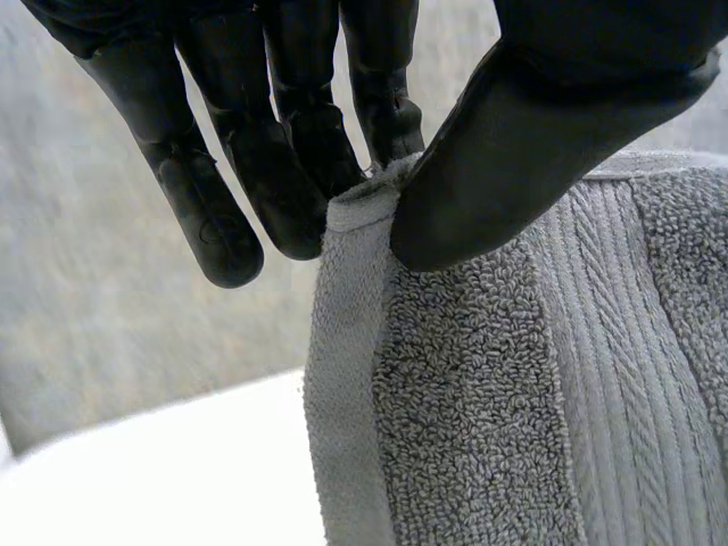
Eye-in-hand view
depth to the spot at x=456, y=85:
673 millimetres
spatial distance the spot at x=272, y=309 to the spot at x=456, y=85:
432 millimetres
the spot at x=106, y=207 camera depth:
542 millimetres
